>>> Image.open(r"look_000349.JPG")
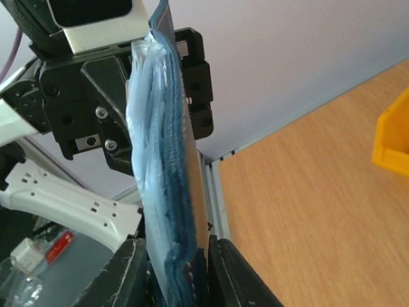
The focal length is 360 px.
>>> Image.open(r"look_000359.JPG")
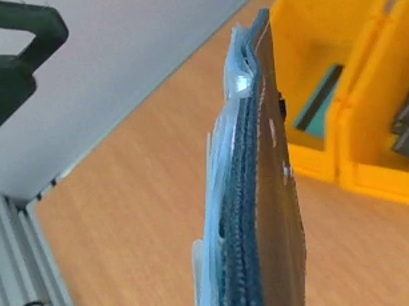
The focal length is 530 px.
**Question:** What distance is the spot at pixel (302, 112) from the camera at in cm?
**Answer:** About 55.9 centimeters.

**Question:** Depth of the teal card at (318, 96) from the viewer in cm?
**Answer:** About 55.8 centimeters.

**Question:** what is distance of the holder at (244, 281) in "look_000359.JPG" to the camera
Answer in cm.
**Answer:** About 7.7 centimeters.

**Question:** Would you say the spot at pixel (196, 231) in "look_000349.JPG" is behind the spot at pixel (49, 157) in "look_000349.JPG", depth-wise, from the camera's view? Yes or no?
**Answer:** No.

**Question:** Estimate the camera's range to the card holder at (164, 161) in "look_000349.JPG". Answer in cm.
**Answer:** About 7.5 centimeters.

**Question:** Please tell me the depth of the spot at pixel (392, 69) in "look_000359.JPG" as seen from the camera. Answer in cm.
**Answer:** About 46.8 centimeters.

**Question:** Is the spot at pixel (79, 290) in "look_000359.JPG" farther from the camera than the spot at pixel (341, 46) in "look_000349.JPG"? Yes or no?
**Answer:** No.

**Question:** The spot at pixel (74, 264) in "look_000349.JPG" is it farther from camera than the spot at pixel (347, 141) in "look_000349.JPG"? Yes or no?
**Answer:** Yes.

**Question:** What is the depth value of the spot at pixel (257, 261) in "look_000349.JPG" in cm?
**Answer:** About 55.4 centimeters.

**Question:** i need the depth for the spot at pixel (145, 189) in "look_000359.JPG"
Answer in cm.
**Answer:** About 62.5 centimeters.

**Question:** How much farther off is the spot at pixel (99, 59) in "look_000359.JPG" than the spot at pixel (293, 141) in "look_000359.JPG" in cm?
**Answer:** About 18.1 centimeters.

